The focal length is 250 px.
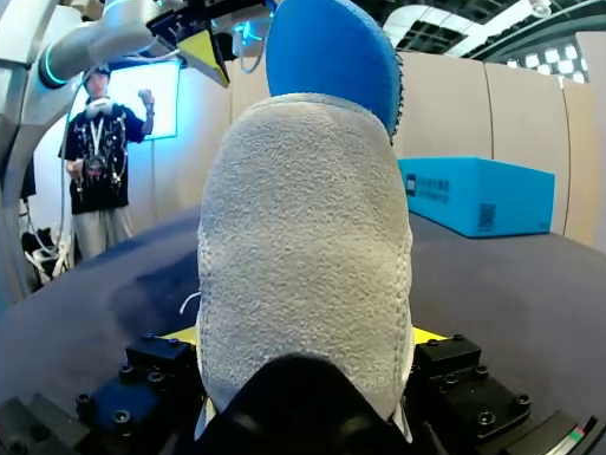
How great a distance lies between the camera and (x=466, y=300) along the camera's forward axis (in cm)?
18.4

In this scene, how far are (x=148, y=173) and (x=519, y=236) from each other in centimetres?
208.4

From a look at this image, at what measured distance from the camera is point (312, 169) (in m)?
0.066

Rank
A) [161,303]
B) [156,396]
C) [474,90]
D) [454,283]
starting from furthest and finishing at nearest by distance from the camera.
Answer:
[474,90] → [454,283] → [161,303] → [156,396]

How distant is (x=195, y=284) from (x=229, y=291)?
0.200m

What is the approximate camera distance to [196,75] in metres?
1.641

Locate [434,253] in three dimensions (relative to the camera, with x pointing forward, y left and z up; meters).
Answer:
(0.308, -0.181, -0.035)

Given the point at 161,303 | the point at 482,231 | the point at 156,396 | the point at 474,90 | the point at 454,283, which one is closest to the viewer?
the point at 156,396

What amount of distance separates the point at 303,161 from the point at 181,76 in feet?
7.215

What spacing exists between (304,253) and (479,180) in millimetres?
413

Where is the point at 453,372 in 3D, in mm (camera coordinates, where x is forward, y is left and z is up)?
(61, -50, -48)

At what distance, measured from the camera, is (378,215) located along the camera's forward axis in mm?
67

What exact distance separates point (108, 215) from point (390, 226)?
60.68 inches

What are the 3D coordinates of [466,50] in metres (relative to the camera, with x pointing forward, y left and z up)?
(3.266, -3.300, 3.643)

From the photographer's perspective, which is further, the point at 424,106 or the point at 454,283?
the point at 424,106

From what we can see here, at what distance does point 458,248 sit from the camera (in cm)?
31.9

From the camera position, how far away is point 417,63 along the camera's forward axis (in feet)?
4.852

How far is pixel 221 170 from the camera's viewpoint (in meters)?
0.070

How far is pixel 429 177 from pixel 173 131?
181.2 cm

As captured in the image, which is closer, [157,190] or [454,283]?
[454,283]

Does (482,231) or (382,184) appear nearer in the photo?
(382,184)

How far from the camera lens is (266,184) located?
6.6 cm

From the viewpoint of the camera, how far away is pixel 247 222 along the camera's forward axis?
0.066 m
